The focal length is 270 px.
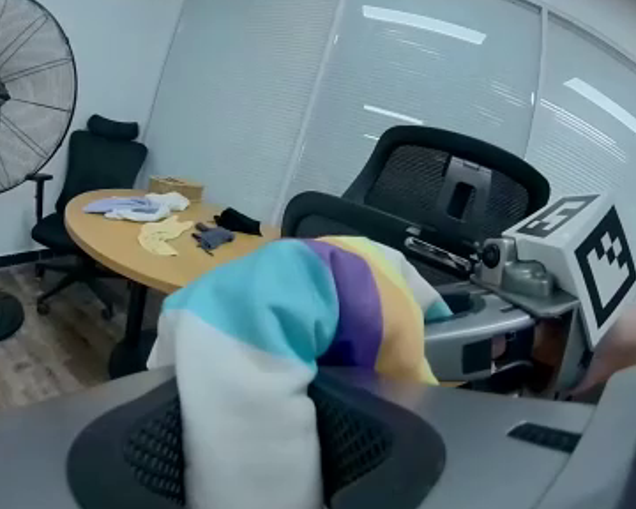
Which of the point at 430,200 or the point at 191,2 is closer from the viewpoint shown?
the point at 430,200

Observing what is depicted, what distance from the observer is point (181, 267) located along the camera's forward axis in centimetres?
56.4

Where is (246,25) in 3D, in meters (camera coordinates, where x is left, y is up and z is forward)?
(0.344, 1.343, 1.202)

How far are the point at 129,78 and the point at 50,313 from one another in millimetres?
1601

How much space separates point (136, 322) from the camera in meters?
1.006

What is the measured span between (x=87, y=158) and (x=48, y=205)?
16.48 inches

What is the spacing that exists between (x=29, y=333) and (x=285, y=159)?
154.5 centimetres

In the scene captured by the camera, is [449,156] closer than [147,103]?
Yes

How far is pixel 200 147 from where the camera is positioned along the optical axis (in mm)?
1387

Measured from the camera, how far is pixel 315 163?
1.316 metres

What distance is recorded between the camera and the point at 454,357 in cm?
13.8

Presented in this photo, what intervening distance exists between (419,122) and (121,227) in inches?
52.05

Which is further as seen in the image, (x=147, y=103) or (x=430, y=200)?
(x=147, y=103)

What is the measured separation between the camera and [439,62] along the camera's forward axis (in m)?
1.125

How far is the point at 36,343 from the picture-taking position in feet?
2.416

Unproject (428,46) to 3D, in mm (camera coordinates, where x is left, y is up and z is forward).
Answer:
(-607, 995, 1115)

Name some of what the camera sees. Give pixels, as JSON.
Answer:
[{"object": "cloth", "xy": [280, 363]}]

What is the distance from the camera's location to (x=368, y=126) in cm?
124.2
